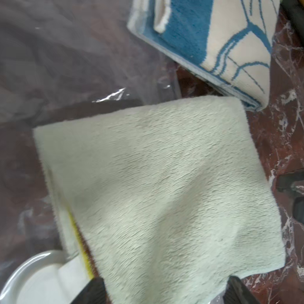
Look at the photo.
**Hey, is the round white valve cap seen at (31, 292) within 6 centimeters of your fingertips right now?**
No

